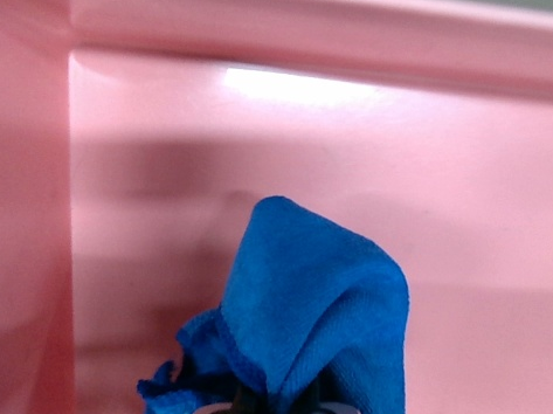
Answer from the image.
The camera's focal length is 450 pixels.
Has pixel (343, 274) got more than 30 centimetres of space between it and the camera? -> Nope
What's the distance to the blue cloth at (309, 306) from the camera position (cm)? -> Roughly 14.2 centimetres
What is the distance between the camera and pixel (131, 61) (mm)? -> Roughly 213 millimetres
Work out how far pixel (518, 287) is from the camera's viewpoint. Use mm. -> Roughly 236 millimetres
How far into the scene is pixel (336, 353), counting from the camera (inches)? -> Roughly 5.9 inches
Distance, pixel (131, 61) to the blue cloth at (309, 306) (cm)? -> Roughly 14.3 centimetres
